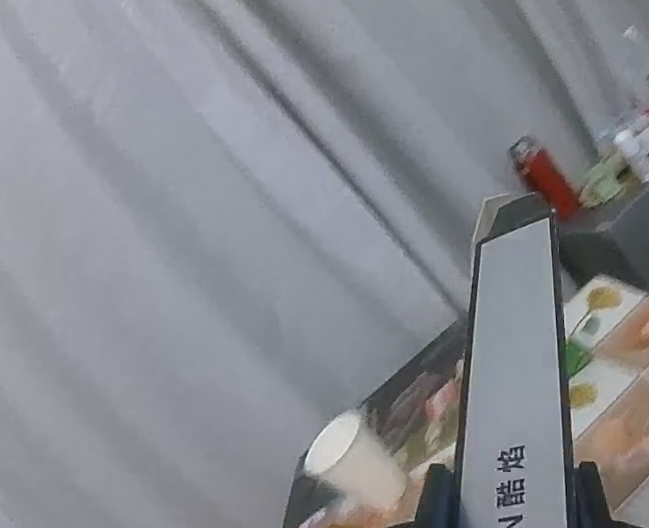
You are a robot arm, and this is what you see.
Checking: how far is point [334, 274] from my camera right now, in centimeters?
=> That's 127.2 centimeters.
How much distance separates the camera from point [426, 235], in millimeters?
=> About 1162 millimeters from the camera.
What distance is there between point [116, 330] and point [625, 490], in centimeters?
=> Close to 111.3 centimeters.
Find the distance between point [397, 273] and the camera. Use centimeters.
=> Maybe 117.4 centimeters.
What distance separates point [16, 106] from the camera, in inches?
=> That's 48.5 inches.
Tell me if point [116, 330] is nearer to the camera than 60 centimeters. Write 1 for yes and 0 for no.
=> 0
